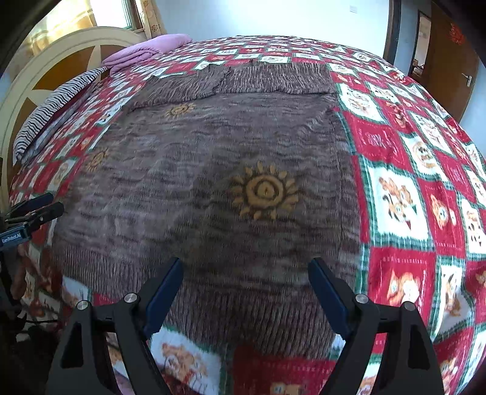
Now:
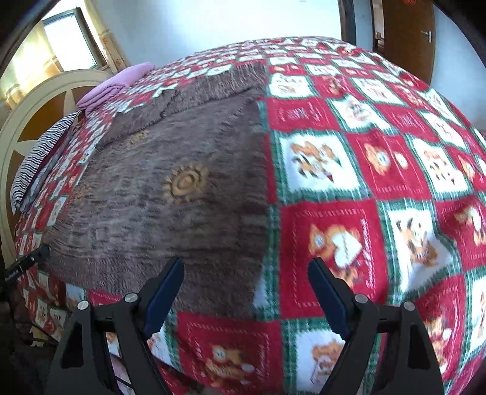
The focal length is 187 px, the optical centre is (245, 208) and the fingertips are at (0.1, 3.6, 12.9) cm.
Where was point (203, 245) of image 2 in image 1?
[291, 280]
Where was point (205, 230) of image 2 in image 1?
[296, 262]
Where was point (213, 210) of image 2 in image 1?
[304, 238]
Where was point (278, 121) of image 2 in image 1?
[362, 144]
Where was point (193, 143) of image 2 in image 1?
[266, 138]
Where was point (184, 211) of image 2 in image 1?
[267, 231]
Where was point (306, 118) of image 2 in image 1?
[384, 148]
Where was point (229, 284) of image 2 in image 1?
[315, 325]
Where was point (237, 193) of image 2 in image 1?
[331, 222]
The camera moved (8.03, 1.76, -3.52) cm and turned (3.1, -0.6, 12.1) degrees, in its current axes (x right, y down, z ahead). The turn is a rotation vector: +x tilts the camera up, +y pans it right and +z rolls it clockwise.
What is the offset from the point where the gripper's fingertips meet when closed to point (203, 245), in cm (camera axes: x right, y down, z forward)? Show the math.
Same point in image 1: (291, 280)
Lens distortion: small
Without the rotation = (291, 280) rotated by (-3.1, 0.6, -12.1) degrees = (310, 280)
Parallax in x = 310 - 203 = 107 px
Pixels from centre = 310 - 245 = 65 px
Depth = (focal length · move right - pixels from centre · move ahead) / parallax = (187 · 8.03 - 65 · (-3.52)) / 107 = (1501.61 - (-228.8)) / 107 = 1730.41 / 107 = 16.2 cm
Right of the camera = (x - centre x) · depth / focal length = (203 - 245) · 16.2 / 187 = -3.6 cm
Down from the camera = (y - centre y) · depth / focal length = (245 - 208) · 16.2 / 187 = 3.2 cm
Offset = (right, down, depth) - fingertips = (-3.6, 3.2, 16.2) - (0.1, 3.6, 12.9) = (-3.7, -0.4, 3.3) cm
Would closing now pinch that exact spot? no
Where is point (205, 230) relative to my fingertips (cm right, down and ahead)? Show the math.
Same point in image 1: (296, 262)
Lens distortion: small
Without the rotation = (296, 262) rotated by (-3.1, 0.6, -12.1) degrees = (310, 261)
Parallax in x = 310 - 205 = 105 px
Pixels from centre = 310 - 245 = 65 px
Depth = (focal length · move right - pixels from centre · move ahead) / parallax = (187 · 8.03 - 65 · (-3.52)) / 105 = (1501.61 - (-228.8)) / 105 = 1730.41 / 105 = 16.5 cm
Right of the camera = (x - centre x) · depth / focal length = (205 - 245) · 16.5 / 187 = -3.5 cm
Down from the camera = (y - centre y) · depth / focal length = (230 - 208) · 16.5 / 187 = 1.9 cm
Offset = (right, down, depth) - fingertips = (-3.5, 1.9, 16.5) - (0.1, 3.6, 12.9) = (-3.6, -1.7, 3.6) cm
Would closing now pinch that exact spot? no
